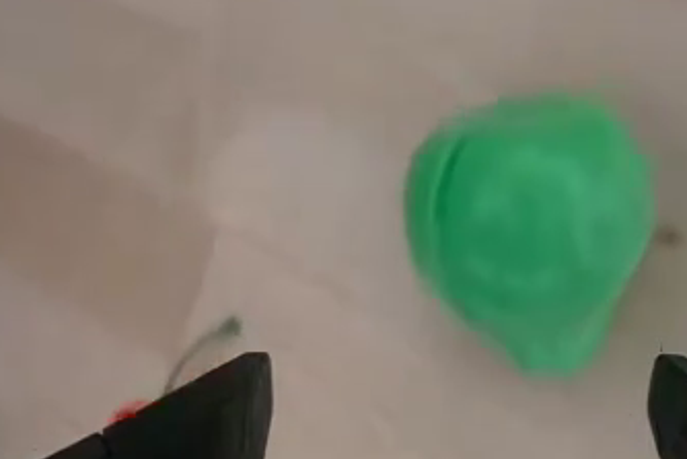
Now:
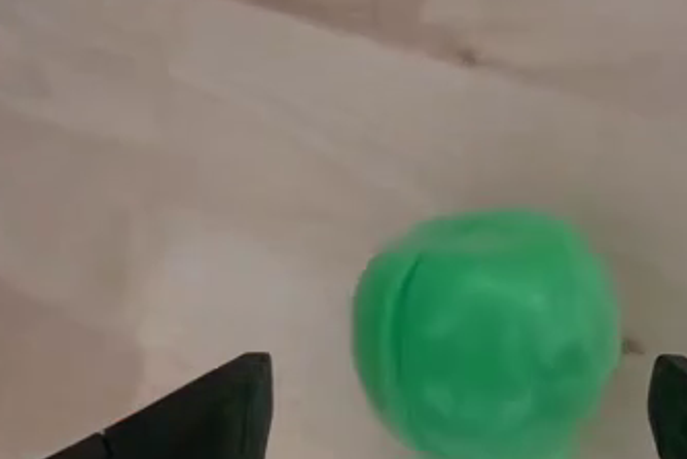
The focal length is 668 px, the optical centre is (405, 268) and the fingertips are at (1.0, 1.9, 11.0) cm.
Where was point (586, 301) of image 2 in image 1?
[622, 188]
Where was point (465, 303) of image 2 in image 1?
[508, 185]
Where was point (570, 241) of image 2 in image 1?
[612, 129]
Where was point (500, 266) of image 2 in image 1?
[541, 152]
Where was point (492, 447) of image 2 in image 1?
[525, 317]
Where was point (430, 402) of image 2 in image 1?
[471, 271]
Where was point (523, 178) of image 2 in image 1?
[576, 71]
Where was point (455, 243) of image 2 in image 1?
[499, 130]
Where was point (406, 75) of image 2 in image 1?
out of view
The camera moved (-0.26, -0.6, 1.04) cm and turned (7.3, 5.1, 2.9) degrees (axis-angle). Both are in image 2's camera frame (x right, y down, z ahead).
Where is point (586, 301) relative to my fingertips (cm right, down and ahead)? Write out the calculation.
Same point in image 1: (622, 188)
Lens distortion: small
Without the rotation = (622, 188) rotated by (-7.3, -5.1, -2.9) degrees = (554, 265)
Disparity in y = 265 − 301 = -36 px
Pixels from centre = 265 − 268 = -3 px
Depth = (focal length × move down − pixels from centre × move ahead) / disparity = (668 × (-0.6) − (-3) × 1.04) / (-36) = (-400.8 − (-3.12)) / (-36) = -397.68 / (-36) = 11.0 cm
Right of the camera = (x − centre x) × depth / focal length = (586 − 405) × 11.0 / 668 = 3.0 cm
Down from the camera = (y − centre y) × depth / focal length = (301 − 268) × 11.0 / 668 = 0.5 cm
Offset = (right, down, depth) − fingertips = (3.0, 0.5, 11.0) − (1.0, 1.9, 11.0) = (2.0, -1.4, 0.0) cm
Would closing now pinch that exact spot? maybe
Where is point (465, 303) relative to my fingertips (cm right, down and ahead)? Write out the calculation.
Same point in image 1: (508, 185)
Lens distortion: small
Without the rotation = (508, 185) rotated by (-7.3, -5.1, -2.9) degrees = (445, 267)
Disparity in y = 267 − 303 = -36 px
Pixels from centre = 267 − 268 = -1 px
Depth = (focal length × move down − pixels from centre × move ahead) / disparity = (668 × (-0.6) − (-1) × 1.04) / (-36) = (-400.8 − (-1.04)) / (-36) = -399.76 / (-36) = 11.1 cm
Right of the camera = (x − centre x) × depth / focal length = (465 − 405) × 11.1 / 668 = 1.0 cm
Down from the camera = (y − centre y) × depth / focal length = (303 − 268) × 11.1 / 668 = 0.6 cm
Offset = (right, down, depth) − fingertips = (1.0, 0.6, 11.1) − (1.0, 1.9, 11.0) = (0.0, -1.3, 0.1) cm
Would closing now pinch that exact spot? maybe
